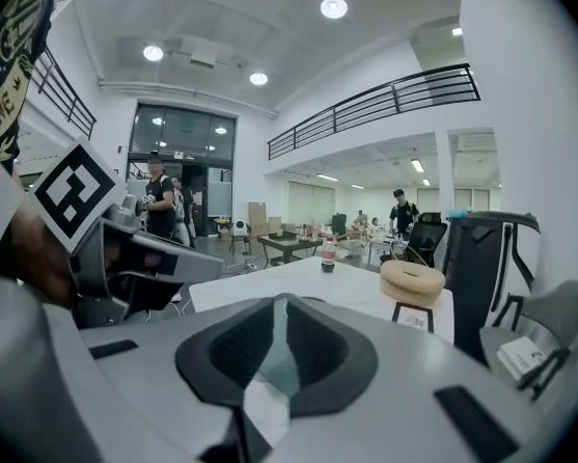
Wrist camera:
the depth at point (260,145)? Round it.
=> 5.5 m
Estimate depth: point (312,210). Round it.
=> 7.1 m
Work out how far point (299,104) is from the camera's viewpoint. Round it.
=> 4.3 m
